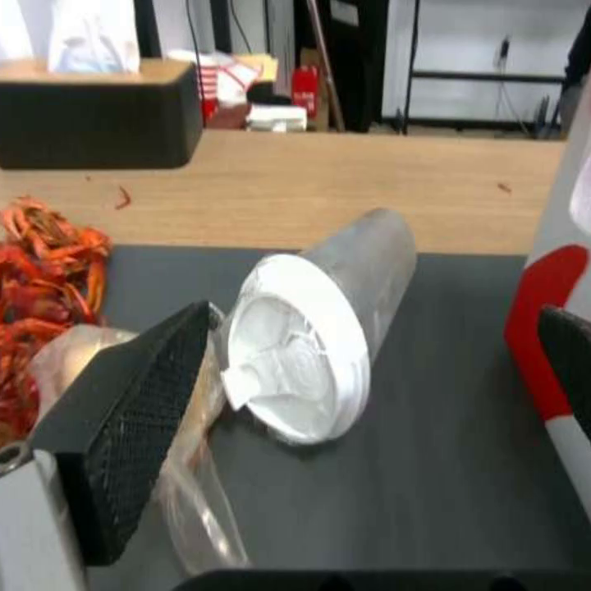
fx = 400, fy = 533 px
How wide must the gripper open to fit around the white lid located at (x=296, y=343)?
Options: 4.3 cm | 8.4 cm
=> 8.4 cm
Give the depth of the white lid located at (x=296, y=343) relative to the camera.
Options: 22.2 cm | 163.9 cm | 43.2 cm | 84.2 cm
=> 22.2 cm
